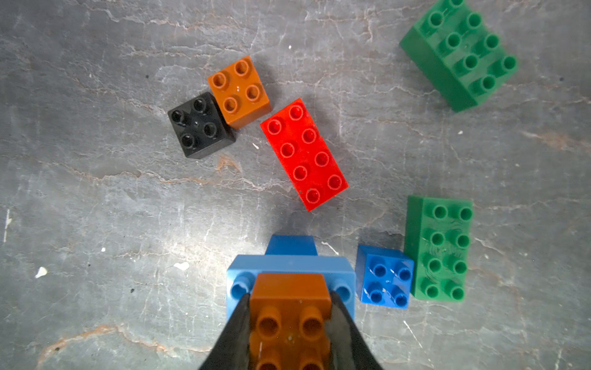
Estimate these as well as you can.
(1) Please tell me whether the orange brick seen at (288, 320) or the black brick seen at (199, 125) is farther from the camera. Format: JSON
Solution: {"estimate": "black brick"}
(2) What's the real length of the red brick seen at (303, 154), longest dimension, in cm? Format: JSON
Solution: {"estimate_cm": 6.3}
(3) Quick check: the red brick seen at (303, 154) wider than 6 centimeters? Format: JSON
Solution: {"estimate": false}
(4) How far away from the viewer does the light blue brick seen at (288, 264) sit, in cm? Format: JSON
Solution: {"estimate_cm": 10.8}
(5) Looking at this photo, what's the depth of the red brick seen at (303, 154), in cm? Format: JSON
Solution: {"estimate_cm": 13.6}
